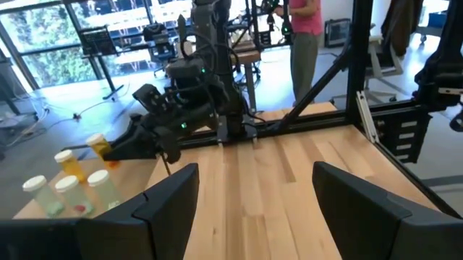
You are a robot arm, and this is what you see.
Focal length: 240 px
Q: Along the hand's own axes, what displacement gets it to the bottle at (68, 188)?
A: It's 235 millimetres to the left, 123 millimetres down and 172 millimetres forward.
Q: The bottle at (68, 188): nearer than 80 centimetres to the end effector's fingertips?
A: Yep.
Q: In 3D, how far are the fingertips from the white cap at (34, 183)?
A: The gap is 367 millimetres.
